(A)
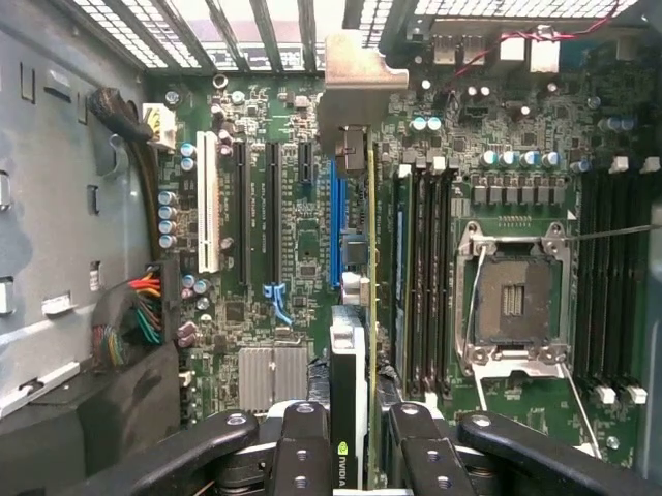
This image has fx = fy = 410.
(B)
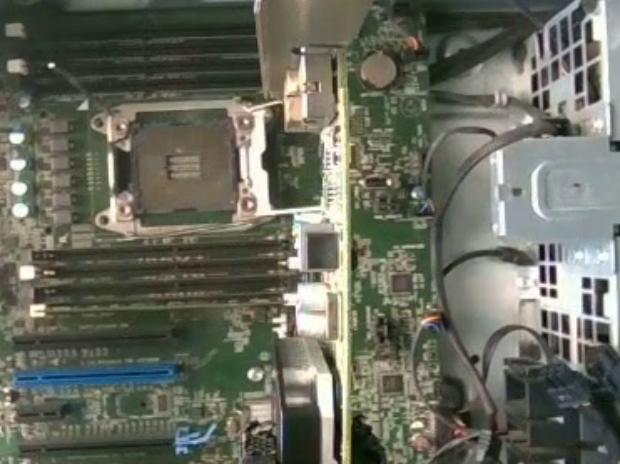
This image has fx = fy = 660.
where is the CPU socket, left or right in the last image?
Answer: left
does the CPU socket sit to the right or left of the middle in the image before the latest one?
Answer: right
